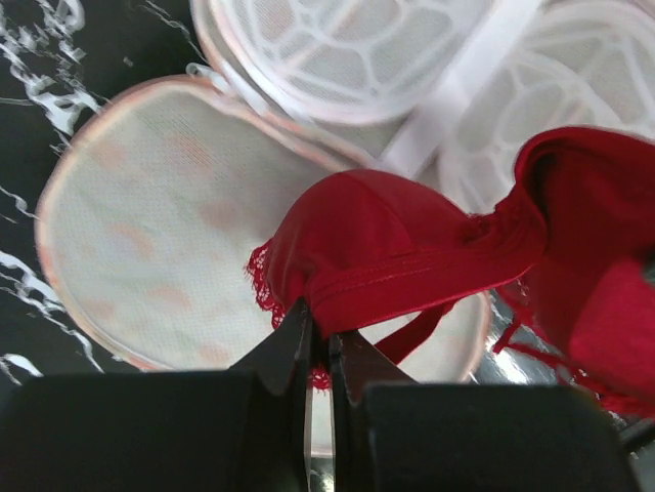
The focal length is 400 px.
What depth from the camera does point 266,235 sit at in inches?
10.20

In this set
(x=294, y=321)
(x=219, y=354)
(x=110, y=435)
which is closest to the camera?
(x=110, y=435)

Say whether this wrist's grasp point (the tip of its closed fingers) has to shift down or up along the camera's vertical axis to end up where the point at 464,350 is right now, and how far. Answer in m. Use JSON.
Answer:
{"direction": "down", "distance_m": 0.056}

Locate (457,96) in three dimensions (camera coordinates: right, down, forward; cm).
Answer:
(7.1, -8.5, 21.9)

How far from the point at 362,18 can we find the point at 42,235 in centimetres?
22.6

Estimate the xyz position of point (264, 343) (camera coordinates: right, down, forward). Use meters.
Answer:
(-0.015, 0.022, 0.093)

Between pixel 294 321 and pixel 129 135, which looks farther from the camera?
pixel 129 135

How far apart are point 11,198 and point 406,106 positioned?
0.238 m

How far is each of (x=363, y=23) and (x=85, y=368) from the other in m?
0.289

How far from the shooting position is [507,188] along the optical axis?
0.260 metres

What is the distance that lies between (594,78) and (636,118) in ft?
0.127

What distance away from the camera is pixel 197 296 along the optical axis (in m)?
0.266

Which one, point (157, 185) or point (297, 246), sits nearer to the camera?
point (297, 246)

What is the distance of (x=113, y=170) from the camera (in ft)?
0.751

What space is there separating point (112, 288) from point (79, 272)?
0.022 metres

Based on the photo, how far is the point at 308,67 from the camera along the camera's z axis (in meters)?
0.216

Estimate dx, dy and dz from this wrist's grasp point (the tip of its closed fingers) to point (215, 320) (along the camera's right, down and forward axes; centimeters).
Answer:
(-7.6, 2.9, 12.6)

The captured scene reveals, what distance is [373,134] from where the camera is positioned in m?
0.230

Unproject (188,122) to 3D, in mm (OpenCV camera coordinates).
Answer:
(-79, -72, 224)

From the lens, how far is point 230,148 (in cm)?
23.7

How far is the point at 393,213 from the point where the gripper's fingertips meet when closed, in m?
0.041

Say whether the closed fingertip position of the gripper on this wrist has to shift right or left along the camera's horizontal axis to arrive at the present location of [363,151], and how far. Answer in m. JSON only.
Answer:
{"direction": "right", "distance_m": 0.022}

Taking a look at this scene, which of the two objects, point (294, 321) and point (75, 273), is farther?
point (75, 273)

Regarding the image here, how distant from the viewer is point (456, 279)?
11.8 centimetres

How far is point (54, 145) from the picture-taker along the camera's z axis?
0.227m

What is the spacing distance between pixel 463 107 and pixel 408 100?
3.1 centimetres

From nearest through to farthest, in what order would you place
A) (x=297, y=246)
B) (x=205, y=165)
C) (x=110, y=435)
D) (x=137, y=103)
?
(x=110, y=435)
(x=297, y=246)
(x=137, y=103)
(x=205, y=165)
